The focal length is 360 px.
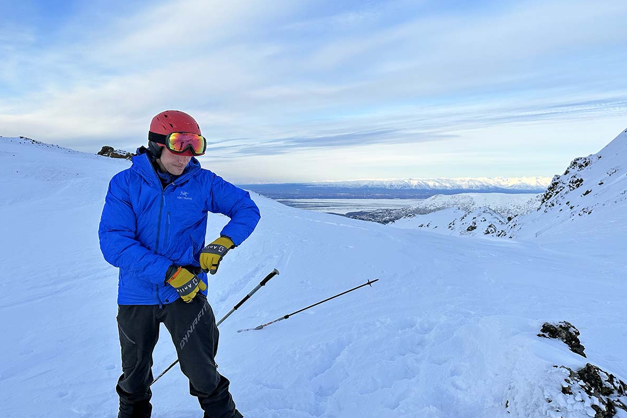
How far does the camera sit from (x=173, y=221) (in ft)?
10.2

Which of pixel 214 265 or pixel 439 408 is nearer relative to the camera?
pixel 214 265

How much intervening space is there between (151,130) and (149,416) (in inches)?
108

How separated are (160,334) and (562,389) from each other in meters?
5.40

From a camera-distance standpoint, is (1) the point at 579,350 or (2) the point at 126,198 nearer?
(2) the point at 126,198

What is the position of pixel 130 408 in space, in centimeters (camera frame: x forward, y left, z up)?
(332, 172, -187)

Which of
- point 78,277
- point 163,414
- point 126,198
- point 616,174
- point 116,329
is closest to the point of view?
point 126,198

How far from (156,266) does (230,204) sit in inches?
36.8

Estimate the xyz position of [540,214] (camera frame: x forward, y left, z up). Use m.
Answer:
(37.73, -24.03, -0.60)

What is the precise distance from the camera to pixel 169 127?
10.1 ft

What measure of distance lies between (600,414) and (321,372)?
2.88m

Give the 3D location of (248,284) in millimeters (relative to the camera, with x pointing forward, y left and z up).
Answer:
(8302, 1512, -1759)

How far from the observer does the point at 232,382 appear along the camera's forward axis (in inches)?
175

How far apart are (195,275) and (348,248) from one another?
899 centimetres

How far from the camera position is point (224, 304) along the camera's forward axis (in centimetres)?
724

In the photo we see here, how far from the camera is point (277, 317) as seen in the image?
6558 millimetres

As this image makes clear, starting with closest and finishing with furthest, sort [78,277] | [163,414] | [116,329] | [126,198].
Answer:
[126,198] → [163,414] → [116,329] → [78,277]

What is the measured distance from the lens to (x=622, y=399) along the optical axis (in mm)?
3297

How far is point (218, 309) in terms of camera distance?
7.04 meters

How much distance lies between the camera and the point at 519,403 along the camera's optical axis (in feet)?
11.3

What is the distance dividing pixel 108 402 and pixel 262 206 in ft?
53.0

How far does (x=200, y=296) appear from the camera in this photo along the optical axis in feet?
10.7

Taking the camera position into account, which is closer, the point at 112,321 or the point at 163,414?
the point at 163,414
